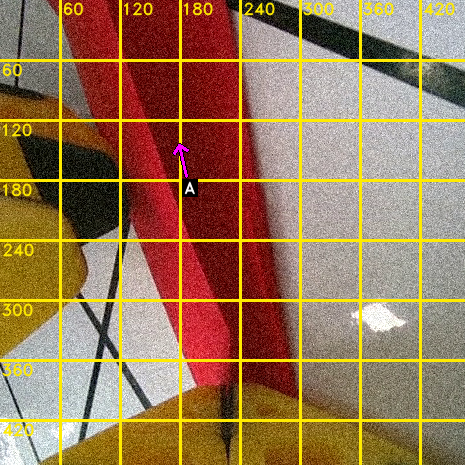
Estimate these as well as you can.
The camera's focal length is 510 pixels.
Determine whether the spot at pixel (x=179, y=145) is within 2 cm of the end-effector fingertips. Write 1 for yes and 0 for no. 0
